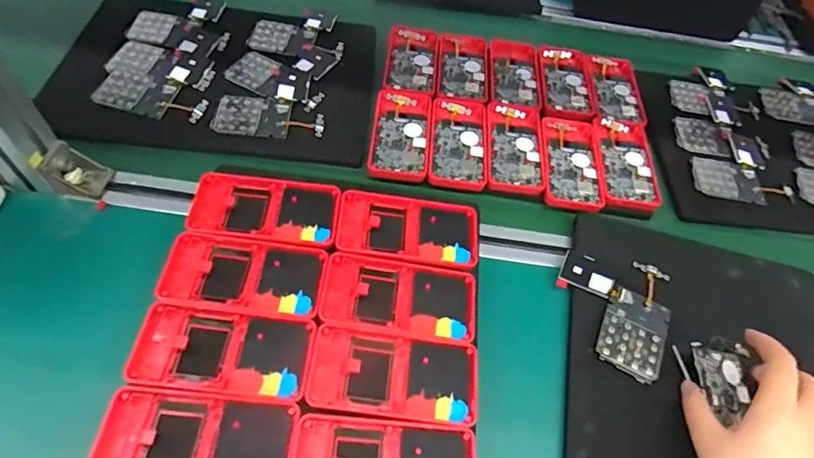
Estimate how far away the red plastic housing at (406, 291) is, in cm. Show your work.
Endpoints: (321, 286), (476, 309)
True span ≈ 12.7 cm
Span in the image = √((476 - 321)² + (309 - 286)²) = 157 px
Focal length ≈ 490 px
Depth = focal length · true span / span in the image = 490 · 12.7 / 157 = 39.6 cm
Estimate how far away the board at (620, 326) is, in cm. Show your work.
Endpoints: (637, 262), (637, 381)
True span ≈ 10.9 cm
Span in the image = 381 - 262 = 119 px
Depth = focal length · true span / span in the image = 490 · 10.9 / 119 = 44.9 cm
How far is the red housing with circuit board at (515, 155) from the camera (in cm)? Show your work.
Endpoints: (514, 106), (515, 194)
True span ≈ 9.9 cm
Span in the image = √((515 - 514)² + (194 - 106)²) = 88 px
Depth = focal length · true span / span in the image = 490 · 9.9 / 88 = 55.1 cm
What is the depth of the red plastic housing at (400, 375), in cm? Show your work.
Endpoints: (308, 364), (478, 386)
True span ≈ 12.7 cm
Span in the image = √((478 - 308)² + (386 - 364)²) = 171 px
Depth = focal length · true span / span in the image = 490 · 12.7 / 171 = 36.4 cm
